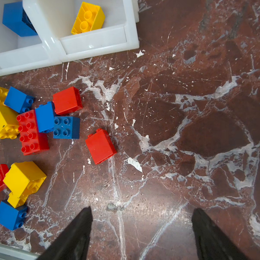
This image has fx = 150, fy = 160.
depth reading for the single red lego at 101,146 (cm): 21
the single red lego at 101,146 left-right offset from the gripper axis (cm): left 6
